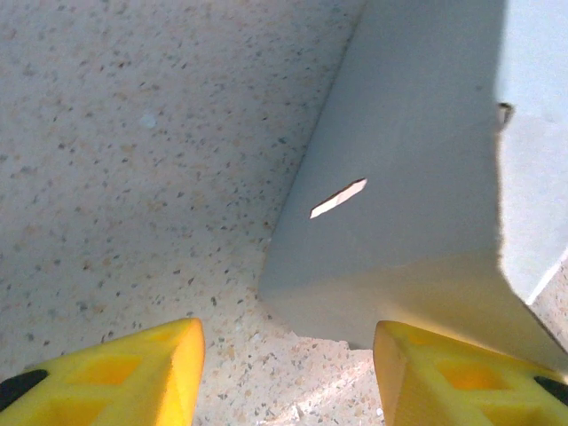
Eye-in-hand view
1. How far is the spot at pixel (x=85, y=209) from where the picture was taken?
5.9 in
2. Pick the farther one: the spot at pixel (x=517, y=299) or the spot at pixel (x=195, y=283).
The spot at pixel (x=195, y=283)
3. Distance of the spot at pixel (x=95, y=161) from the lens?
6.2 in
4. As seen in the photo, which lies farther from the camera: the spot at pixel (x=224, y=19) or the spot at pixel (x=35, y=37)?
The spot at pixel (x=224, y=19)
5. If I'm looking through this camera, how far away is the spot at pixel (x=34, y=223)?
5.5 in
